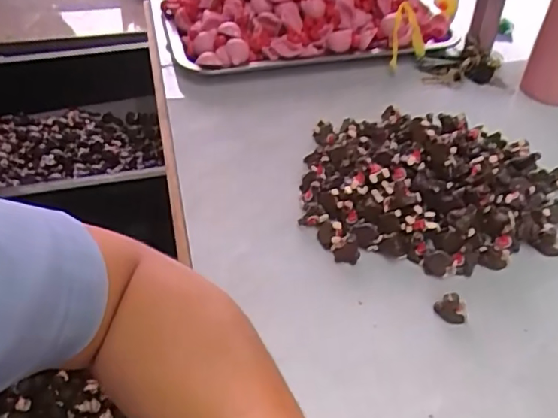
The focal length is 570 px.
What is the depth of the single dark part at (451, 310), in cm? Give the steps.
Edge pixels: (433, 308), (465, 308)
True size ≈ 2.4 cm
Size in pixels = 465 - 433 = 32 px
Distance = focal length · true size / size in pixels = 570 · 2.4 / 32 = 42.8 cm
